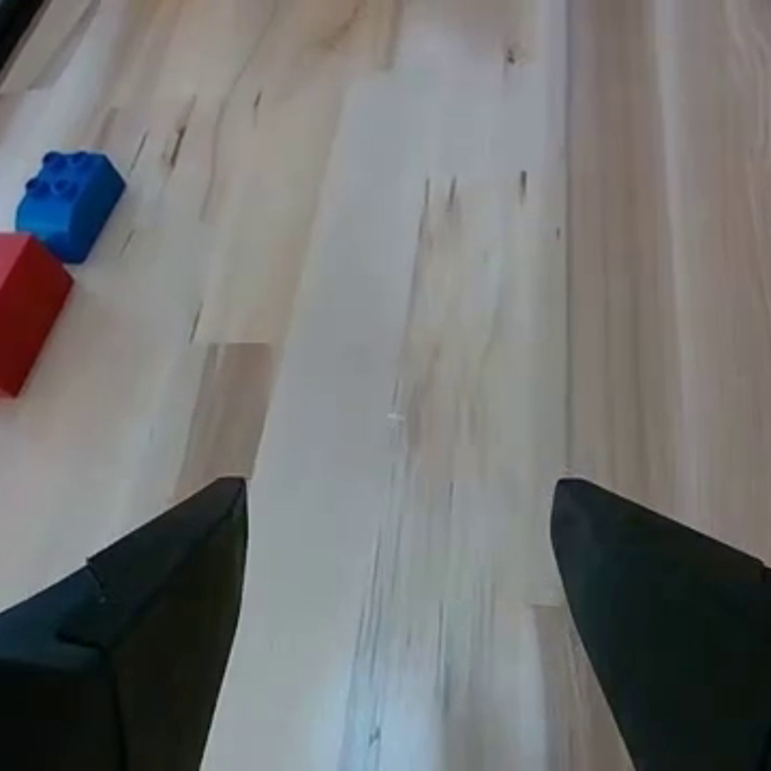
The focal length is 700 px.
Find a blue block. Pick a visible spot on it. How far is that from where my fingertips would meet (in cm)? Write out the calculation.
Where the fingertips would meet: pixel (406, 513), depth: about 11.0 cm
Blue block: pixel (69, 198), depth: about 29.8 cm
Ahead = object depth - fingertip depth = 29.8 - 11.0 = 18.8 cm
Right of the fingertips: about -12.8 cm
Down from the fingertips: about -10.3 cm
Straight-line distance = sqrt(ahead^2 + right^2 + down^2) = sqrt(18.8^2 + (-12.8)^2 + (-10.3)^2) = 25.0 cm
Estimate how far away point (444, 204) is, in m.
0.267
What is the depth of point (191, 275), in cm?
28.3
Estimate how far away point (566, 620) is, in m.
0.183
